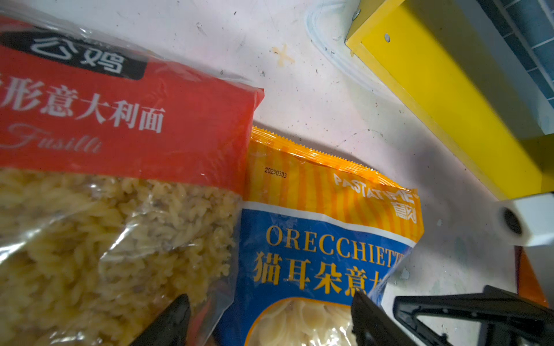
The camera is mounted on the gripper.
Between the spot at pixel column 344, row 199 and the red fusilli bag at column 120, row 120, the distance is 0.143 m.
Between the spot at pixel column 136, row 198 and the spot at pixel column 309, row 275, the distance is 0.102 m.
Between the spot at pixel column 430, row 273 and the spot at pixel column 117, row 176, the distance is 0.342 m.
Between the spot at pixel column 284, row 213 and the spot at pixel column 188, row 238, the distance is 0.059 m.
